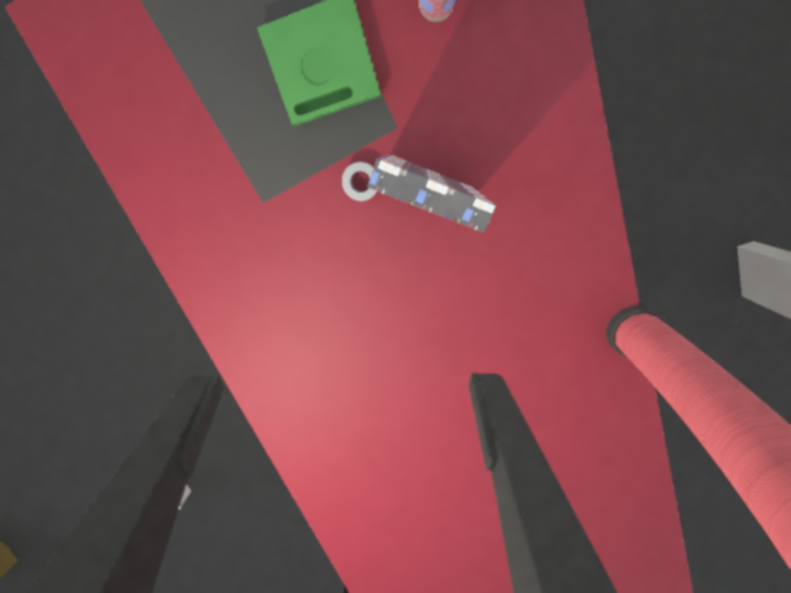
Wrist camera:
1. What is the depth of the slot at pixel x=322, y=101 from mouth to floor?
around 1.9 cm
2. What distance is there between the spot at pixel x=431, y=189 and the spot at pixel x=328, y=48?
around 27.7 cm
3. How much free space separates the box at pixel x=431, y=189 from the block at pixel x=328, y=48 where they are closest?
around 7.9 cm
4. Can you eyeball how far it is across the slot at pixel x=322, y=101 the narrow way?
around 1.6 cm
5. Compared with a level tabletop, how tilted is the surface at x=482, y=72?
around 0 deg
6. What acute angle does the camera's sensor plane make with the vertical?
around 69 deg
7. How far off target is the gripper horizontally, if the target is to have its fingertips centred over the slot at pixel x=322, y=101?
around 16.7 cm
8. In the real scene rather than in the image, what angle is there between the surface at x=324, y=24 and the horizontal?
around 0 deg
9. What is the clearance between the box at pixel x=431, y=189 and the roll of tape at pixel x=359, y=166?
around 0.6 cm
